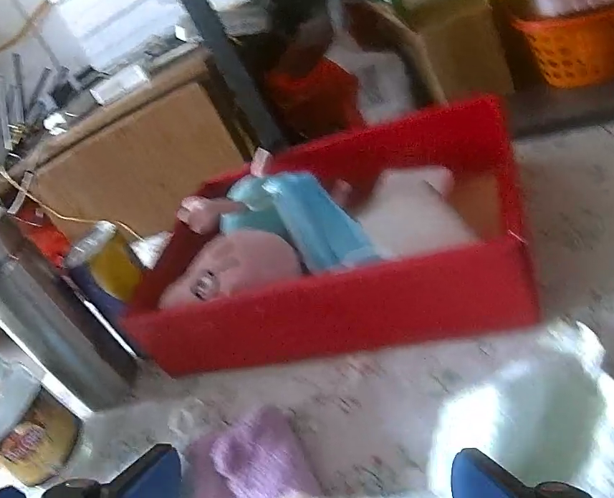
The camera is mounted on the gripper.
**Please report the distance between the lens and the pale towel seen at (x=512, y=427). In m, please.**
0.204m

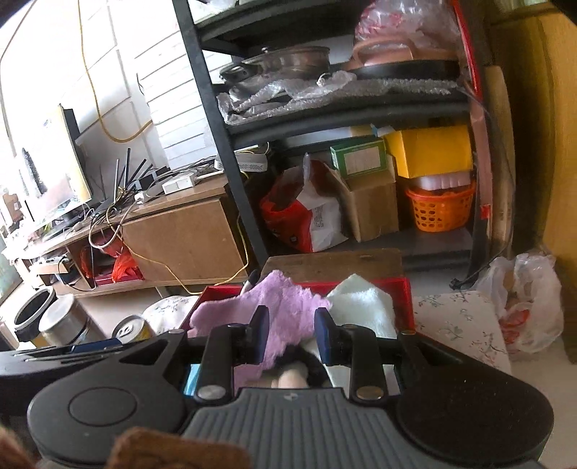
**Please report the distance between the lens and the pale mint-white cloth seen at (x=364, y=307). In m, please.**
0.234m

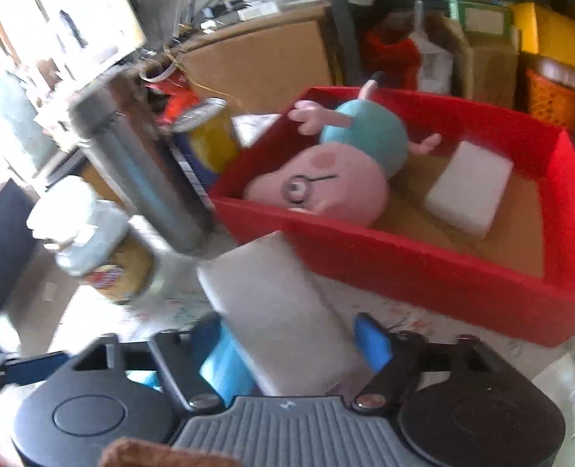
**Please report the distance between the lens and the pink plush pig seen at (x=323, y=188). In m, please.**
0.185m

